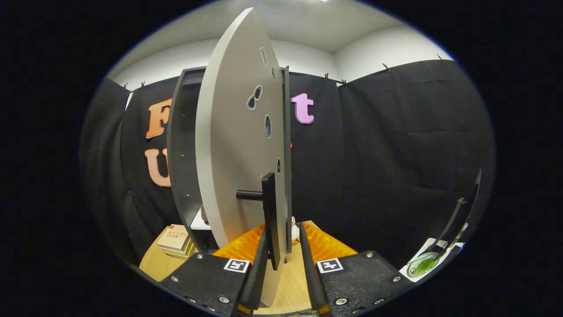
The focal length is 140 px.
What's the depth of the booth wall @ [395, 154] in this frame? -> I'd say 26.2 inches.
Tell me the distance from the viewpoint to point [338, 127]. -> Point [338, 127] sits about 39.5 inches away.
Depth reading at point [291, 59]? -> Roughly 37.0 inches.
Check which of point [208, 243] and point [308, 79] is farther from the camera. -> Point [308, 79] sits farther back.
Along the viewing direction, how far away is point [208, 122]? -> Depth: 3.8 inches.
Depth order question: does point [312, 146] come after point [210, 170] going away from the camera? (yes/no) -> yes
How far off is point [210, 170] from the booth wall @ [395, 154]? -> My estimate is 35.6 inches.
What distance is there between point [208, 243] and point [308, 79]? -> About 53.6 inches.
